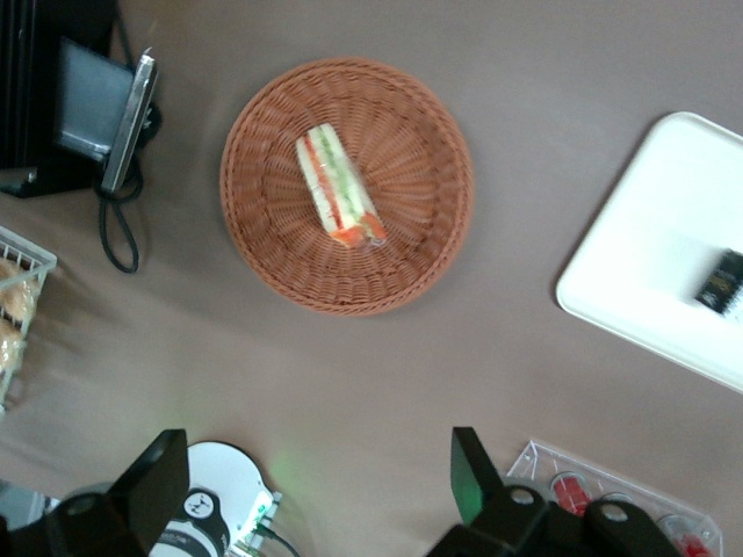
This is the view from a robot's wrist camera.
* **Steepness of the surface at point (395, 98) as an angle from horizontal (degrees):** 58
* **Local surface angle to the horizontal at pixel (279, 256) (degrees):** 50
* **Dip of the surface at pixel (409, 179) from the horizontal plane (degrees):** 3
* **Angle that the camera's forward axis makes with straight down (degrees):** 18
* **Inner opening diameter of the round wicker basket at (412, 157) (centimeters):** 27
